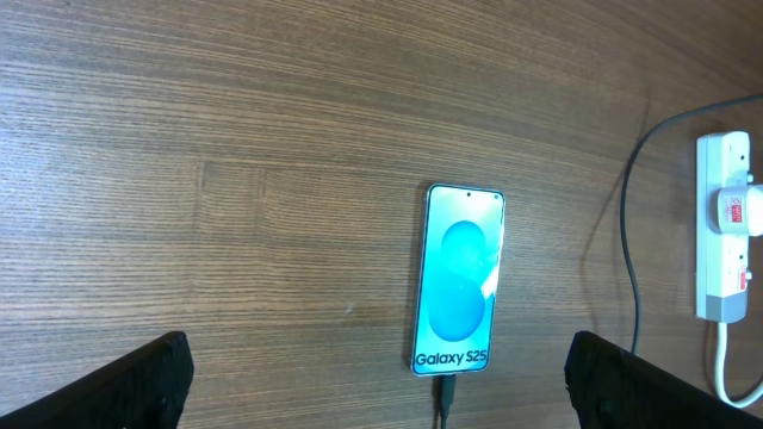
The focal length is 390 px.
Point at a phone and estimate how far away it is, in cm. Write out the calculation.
Location: (461, 246)
Edges: (449, 373), (467, 187)
Size in the image = √((467 − 449)² + (373 − 187)²) = 187 px
Physical size ≈ 14.6 cm
Distance = focal length × physical size / size in the image = 390 × 14.6 / 187 = 30.4 cm
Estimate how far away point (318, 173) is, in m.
0.265
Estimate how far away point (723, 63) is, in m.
0.432
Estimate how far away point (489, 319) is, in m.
0.314
